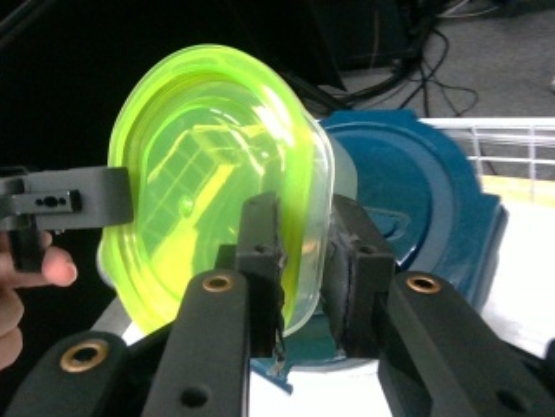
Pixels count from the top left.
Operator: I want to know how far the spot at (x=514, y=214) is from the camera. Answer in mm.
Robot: 416 mm.
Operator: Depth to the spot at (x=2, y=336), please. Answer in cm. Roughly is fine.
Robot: 19 cm.
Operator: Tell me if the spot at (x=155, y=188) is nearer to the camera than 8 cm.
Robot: No.
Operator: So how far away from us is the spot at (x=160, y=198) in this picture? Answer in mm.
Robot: 153 mm.
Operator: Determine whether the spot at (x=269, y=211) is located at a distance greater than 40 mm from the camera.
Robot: Yes.
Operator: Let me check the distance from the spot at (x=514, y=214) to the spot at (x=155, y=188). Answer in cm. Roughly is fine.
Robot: 40 cm.
